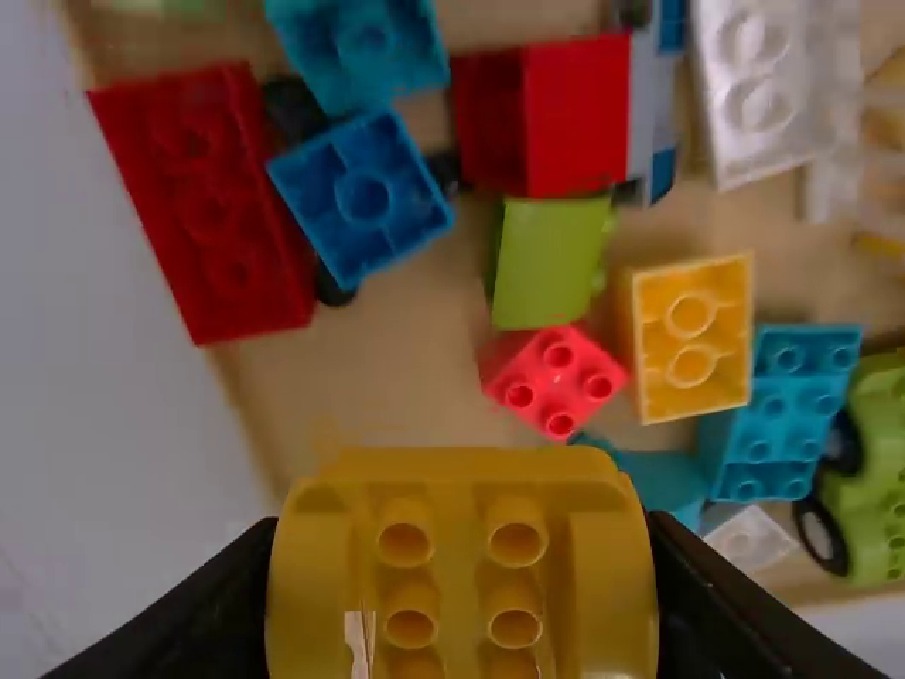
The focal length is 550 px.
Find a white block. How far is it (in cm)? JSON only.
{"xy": [757, 85], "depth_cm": 13.6}
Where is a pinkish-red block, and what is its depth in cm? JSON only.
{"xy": [553, 381], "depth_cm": 16.2}
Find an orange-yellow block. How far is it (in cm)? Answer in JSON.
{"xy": [687, 340], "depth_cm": 16.0}
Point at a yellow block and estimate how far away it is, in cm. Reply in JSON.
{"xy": [461, 566], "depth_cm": 8.2}
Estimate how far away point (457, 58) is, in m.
0.14
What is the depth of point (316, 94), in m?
0.12
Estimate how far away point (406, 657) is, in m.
0.08
